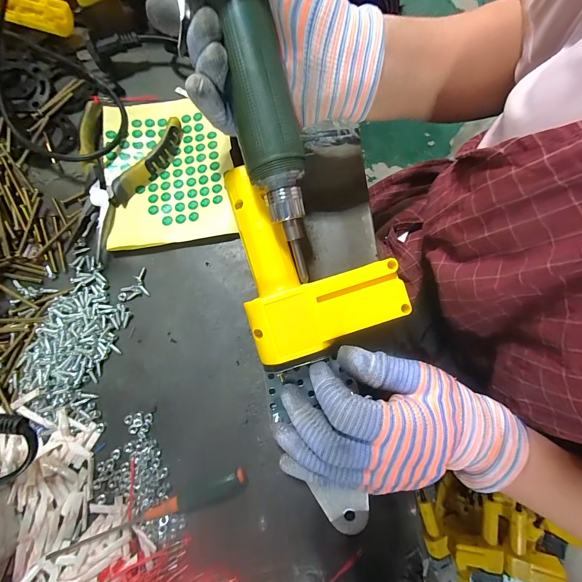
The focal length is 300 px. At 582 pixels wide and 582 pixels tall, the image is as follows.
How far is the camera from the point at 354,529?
22.3cm

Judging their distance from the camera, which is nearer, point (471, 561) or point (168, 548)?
point (168, 548)

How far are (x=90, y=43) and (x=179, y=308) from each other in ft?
0.863

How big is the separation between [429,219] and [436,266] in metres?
0.047

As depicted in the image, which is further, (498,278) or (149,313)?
(149,313)

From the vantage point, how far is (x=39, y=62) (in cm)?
31.2

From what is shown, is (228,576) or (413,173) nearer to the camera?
(228,576)

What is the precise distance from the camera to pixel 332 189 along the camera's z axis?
11.22 inches

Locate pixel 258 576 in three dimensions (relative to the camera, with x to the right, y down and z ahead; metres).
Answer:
(-0.025, 0.216, 0.225)

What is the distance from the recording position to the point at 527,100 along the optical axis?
18.2 cm

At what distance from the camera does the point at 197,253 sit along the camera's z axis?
270 mm

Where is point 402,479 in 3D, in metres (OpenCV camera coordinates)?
(0.069, 0.117, 0.185)

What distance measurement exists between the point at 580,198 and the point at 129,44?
0.386 meters

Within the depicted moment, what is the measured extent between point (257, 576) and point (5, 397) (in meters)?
0.245

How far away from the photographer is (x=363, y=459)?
7.20 inches

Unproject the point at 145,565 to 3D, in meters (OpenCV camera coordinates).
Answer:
(-0.109, 0.205, 0.222)

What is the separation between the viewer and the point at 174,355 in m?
0.256

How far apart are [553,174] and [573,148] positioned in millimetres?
13

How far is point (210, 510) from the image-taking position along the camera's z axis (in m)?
0.231

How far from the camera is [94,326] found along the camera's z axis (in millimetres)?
254

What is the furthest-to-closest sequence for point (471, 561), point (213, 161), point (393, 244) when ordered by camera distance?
point (471, 561), point (393, 244), point (213, 161)

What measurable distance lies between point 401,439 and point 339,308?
8.9cm

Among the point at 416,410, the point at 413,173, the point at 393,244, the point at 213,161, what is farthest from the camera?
the point at 413,173
